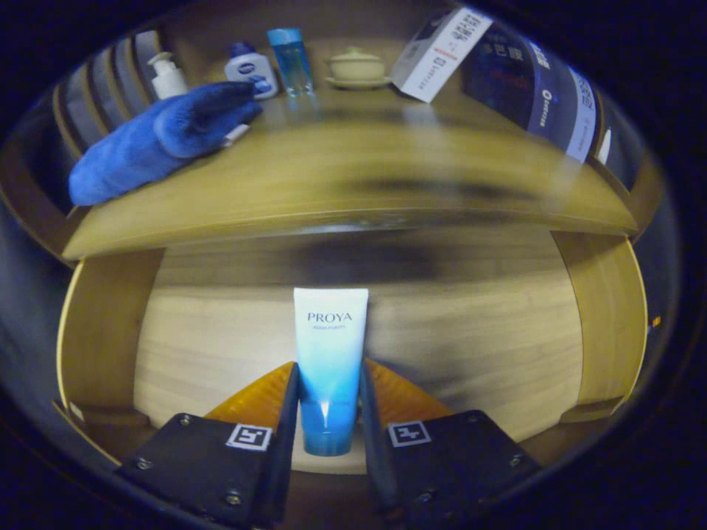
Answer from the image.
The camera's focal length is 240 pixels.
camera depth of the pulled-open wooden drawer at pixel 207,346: 18.6 centimeters
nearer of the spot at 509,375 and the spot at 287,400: The spot at 287,400
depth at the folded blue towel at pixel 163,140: 8.9 centimeters
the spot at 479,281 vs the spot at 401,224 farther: The spot at 479,281
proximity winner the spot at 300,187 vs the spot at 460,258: The spot at 300,187
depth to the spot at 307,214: 10.1 centimeters
